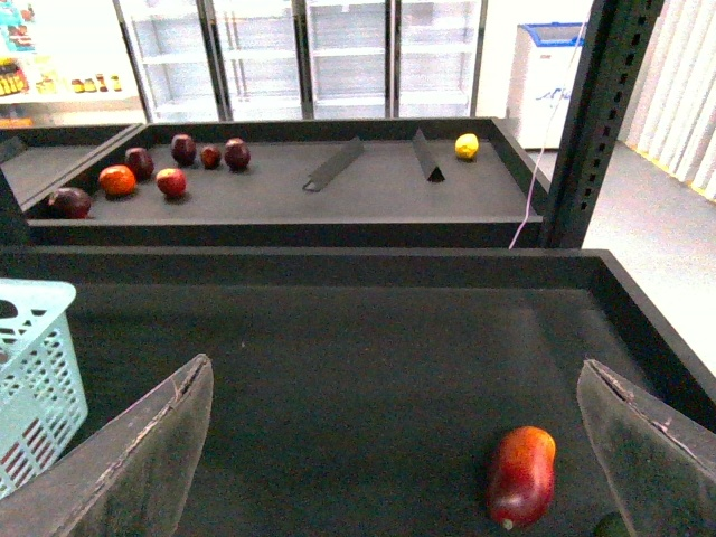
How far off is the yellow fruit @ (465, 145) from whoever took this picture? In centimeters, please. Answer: 132.1 centimeters.
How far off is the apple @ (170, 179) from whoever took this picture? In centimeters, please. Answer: 113.7 centimeters.
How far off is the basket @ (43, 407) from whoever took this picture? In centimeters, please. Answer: 48.3 centimeters.
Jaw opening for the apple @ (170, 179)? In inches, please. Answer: 2.8 inches.
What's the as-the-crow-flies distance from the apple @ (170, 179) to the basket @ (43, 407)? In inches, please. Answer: 30.4 inches.
